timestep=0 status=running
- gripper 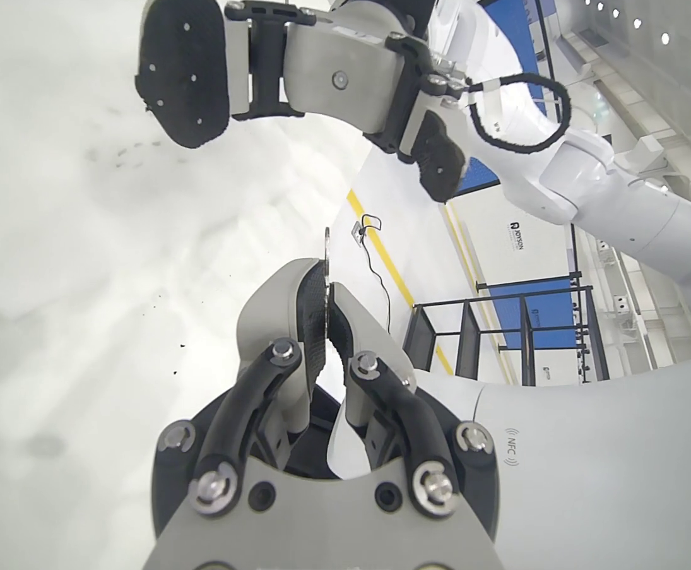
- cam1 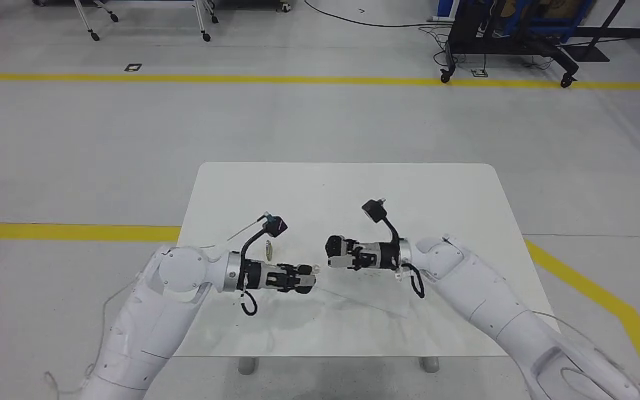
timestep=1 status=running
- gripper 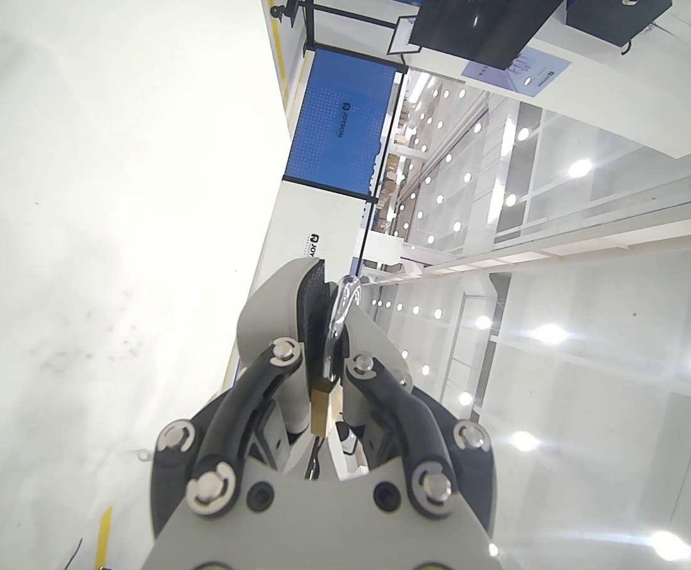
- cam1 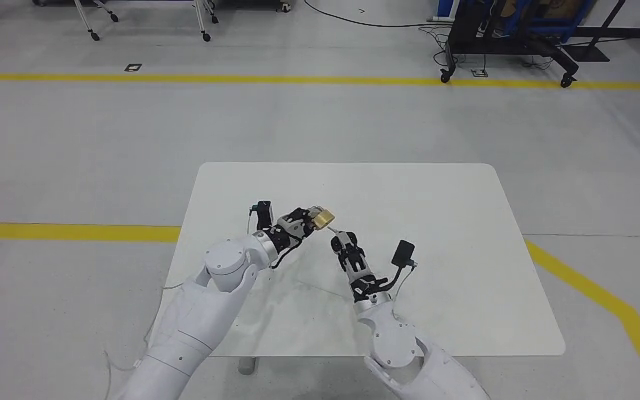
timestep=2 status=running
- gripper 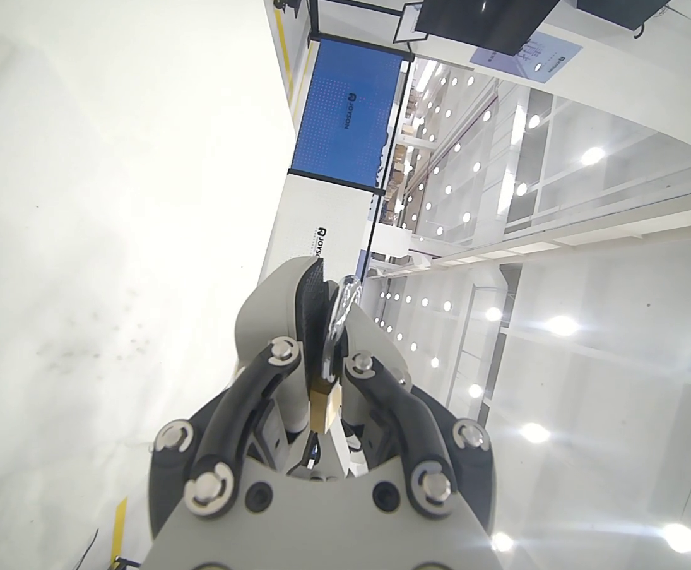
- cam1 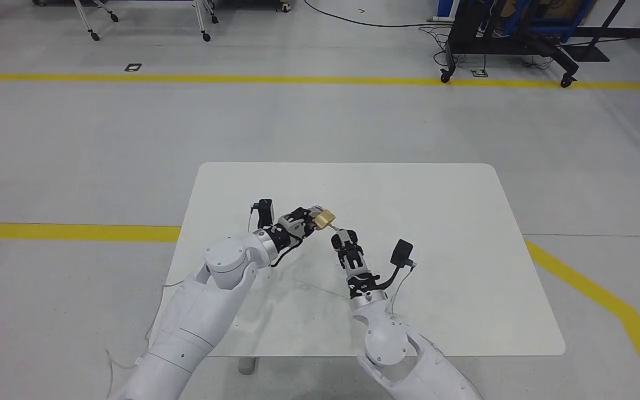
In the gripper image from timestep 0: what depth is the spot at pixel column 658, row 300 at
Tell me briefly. Depth: 397.5 cm.
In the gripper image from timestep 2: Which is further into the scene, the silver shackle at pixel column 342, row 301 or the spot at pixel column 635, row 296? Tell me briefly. The spot at pixel column 635, row 296, it's more distant.
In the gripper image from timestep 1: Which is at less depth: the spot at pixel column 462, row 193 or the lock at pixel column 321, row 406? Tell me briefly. That would be the lock at pixel column 321, row 406.
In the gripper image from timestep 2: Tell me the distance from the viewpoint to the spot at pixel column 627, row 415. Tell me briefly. 316.5 cm, roughly.
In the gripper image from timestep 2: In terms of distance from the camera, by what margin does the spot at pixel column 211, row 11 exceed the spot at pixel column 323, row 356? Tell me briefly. 11.7 cm farther.
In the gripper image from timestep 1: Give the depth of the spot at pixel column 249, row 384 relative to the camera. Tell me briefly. Close to 8.2 cm.
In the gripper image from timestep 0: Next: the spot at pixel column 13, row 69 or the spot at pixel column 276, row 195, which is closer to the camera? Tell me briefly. The spot at pixel column 13, row 69 is closer to the camera.
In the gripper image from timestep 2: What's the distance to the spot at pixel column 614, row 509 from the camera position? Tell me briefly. Looks like 304.4 cm.
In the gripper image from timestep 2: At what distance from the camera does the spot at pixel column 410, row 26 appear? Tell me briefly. It's 230.2 cm away.
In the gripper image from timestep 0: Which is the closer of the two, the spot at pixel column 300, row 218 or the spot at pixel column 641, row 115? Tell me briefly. Closer: the spot at pixel column 300, row 218
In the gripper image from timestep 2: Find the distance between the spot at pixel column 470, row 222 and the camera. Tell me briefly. It's roughly 534.7 cm from the lens.
